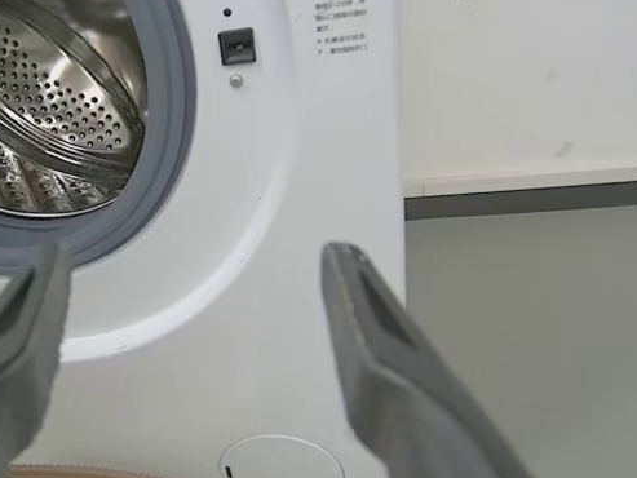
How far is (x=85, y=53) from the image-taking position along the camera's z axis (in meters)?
0.78

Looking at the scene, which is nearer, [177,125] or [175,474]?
[177,125]

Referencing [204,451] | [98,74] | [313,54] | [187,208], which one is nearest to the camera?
[313,54]

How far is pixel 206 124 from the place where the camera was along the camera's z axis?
44.1 cm

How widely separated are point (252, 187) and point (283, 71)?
0.09m

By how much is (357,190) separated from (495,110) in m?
0.66

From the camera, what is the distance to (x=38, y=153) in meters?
0.82

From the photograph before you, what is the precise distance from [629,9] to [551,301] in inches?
16.33

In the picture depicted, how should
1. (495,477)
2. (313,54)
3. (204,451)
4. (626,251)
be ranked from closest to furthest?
(495,477) < (313,54) < (204,451) < (626,251)

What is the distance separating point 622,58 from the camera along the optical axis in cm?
100.3

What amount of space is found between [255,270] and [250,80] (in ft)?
0.46

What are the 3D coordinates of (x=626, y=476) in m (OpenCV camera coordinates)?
(0.295, 0.232, 0.701)

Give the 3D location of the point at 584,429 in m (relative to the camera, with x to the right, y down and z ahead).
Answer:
(0.275, 0.202, 0.752)

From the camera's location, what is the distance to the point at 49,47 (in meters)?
0.78

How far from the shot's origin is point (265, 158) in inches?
17.72

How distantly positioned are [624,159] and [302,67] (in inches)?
32.58

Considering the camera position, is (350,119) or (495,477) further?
(350,119)

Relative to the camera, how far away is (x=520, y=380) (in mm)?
820

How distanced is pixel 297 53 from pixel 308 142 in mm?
59

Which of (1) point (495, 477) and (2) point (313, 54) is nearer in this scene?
(1) point (495, 477)

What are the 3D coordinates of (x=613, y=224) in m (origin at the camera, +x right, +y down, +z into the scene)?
(0.438, -0.023, 1.086)

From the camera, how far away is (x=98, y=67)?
0.79 m

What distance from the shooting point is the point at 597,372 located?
821 mm
